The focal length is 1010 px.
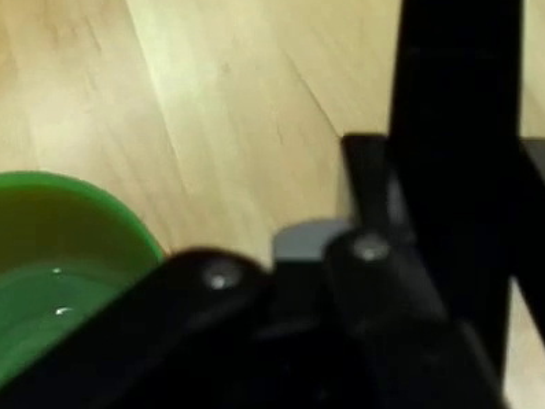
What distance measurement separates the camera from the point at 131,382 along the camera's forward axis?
0.101 m

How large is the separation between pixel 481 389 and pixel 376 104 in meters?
0.300

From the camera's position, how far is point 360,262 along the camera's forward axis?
0.407 feet

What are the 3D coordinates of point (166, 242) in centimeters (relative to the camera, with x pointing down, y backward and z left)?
(1.4, -38.5, 4.0)

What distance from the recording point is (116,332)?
109mm

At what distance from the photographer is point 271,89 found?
404 mm

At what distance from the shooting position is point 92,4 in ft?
1.462

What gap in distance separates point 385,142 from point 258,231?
0.724 ft

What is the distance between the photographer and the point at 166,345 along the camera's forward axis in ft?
0.350

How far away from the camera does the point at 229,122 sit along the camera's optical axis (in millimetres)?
402

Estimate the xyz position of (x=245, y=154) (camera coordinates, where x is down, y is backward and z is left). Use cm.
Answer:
(-2.0, -39.4, 1.1)

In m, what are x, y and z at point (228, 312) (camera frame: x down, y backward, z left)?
(0.012, -0.113, 0.005)

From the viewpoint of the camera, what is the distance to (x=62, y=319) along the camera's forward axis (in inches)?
13.80

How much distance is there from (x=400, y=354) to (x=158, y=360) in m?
0.024

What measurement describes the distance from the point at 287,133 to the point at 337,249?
0.881ft

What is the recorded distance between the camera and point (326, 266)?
0.124 m
